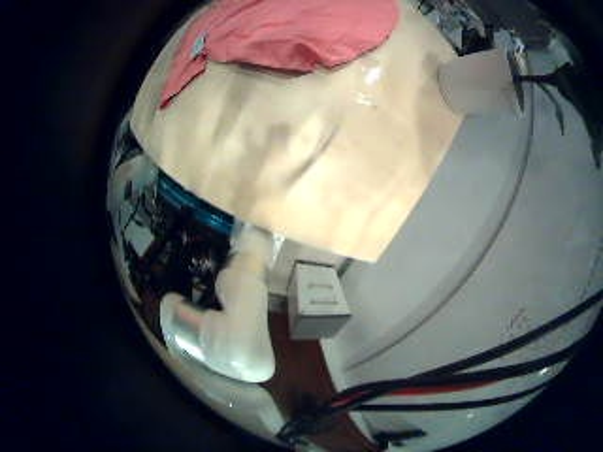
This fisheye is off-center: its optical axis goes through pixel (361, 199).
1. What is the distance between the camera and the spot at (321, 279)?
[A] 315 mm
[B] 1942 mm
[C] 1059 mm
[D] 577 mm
[C]
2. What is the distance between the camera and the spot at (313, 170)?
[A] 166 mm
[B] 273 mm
[B]
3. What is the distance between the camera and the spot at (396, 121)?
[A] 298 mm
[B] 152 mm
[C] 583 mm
[A]
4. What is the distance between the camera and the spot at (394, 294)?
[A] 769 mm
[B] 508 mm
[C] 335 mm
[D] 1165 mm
[A]
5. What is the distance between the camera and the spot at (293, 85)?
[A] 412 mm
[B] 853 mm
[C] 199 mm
[C]
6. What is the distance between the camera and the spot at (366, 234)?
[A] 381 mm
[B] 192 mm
[A]
